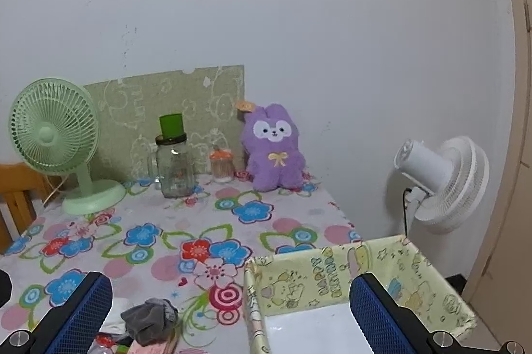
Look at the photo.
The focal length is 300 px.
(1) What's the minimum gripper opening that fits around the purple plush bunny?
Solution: 12.0 centimeters.
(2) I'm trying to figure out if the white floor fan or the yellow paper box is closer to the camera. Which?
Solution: The yellow paper box.
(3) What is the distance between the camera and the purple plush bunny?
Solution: 68.2 centimeters.
